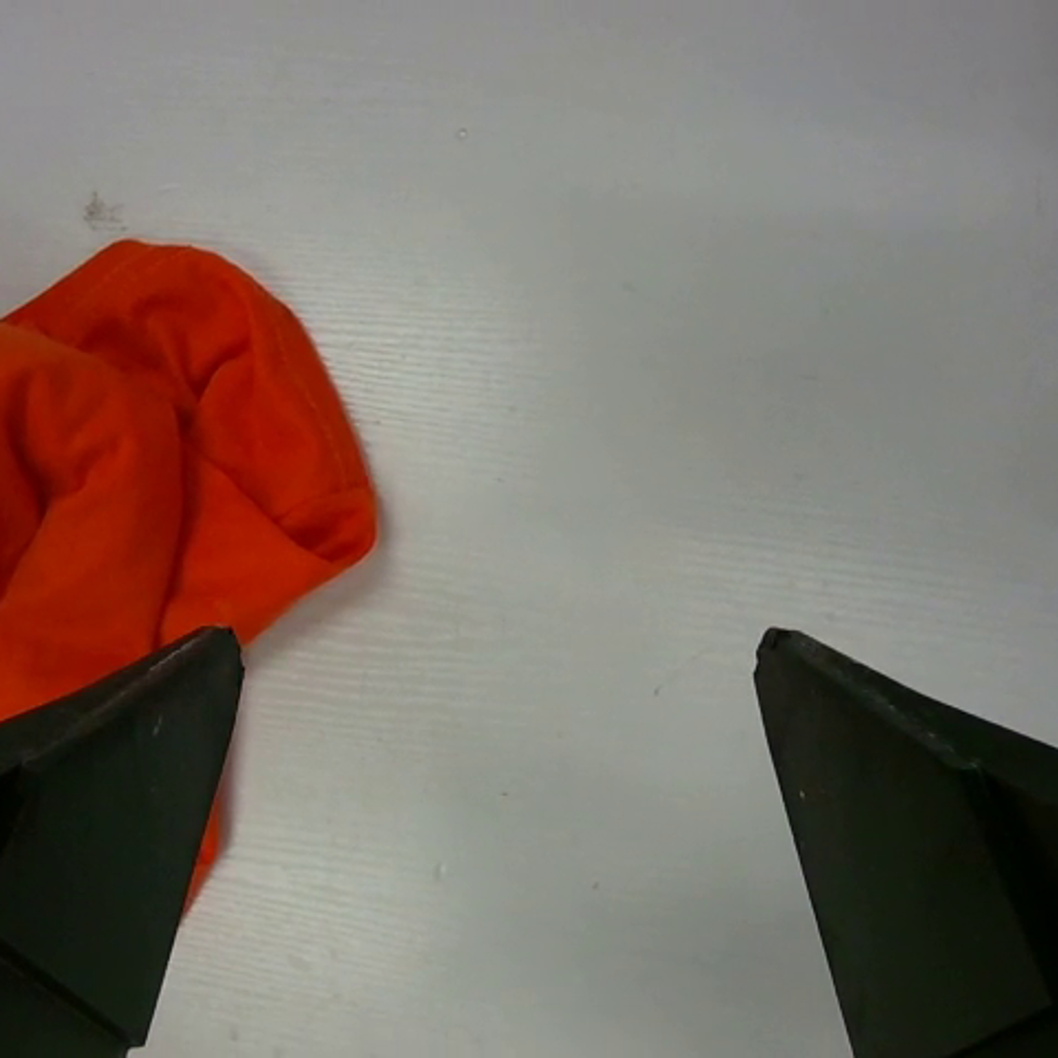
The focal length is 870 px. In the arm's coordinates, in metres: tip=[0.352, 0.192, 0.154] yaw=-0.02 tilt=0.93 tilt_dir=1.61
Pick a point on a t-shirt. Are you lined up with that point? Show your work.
T-shirt: pixel (60, 508)
Spot straight below the gripper: (539, 618)
Offset right in the picture ≈ -0.152 m
Offset up in the picture ≈ 0.037 m
Picture right, in the arm's axes = (cos(yaw), sin(yaw)) = (cos(-0.02), sin(-0.02)) = (1.000, -0.020)
Picture up, in the arm's axes = (-sin(yaw), cos(yaw)) = (0.020, 1.000)
Move = offset right × picture right + offset up × picture up = -0.152 × (1.000, -0.020) + 0.037 × (0.020, 1.000) = (-0.151, 0.040) m
Goal = tip + move = (0.352, 0.192) + (-0.151, 0.040) = (0.201, 0.232) m
Distance to move = √((-0.151)² + 0.040²) = 0.156 m
Lined up (within 0.02 m)? 0.156 ≥ 0.02, so no
